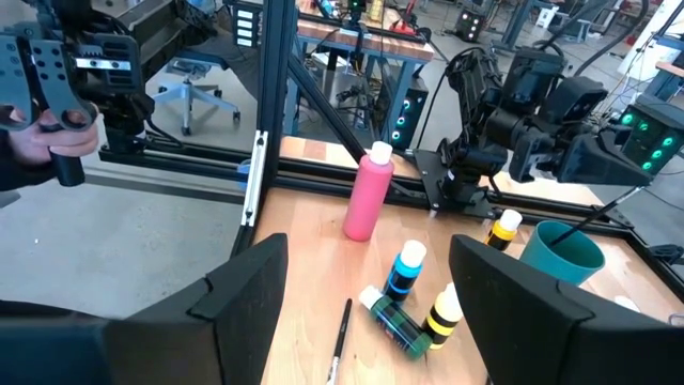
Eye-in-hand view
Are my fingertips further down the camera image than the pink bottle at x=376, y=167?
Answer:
Yes.
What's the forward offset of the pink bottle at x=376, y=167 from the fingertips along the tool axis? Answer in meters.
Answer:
0.365 meters.
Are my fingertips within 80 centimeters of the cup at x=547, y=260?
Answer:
Yes.
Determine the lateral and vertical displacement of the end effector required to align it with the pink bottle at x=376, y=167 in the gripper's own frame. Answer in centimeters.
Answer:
3.9 centimeters right, 8.4 centimeters down.
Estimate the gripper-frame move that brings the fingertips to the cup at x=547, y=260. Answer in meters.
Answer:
0.250 meters right, 0.180 meters down, 0.280 meters forward.
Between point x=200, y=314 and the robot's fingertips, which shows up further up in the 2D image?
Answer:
The robot's fingertips.
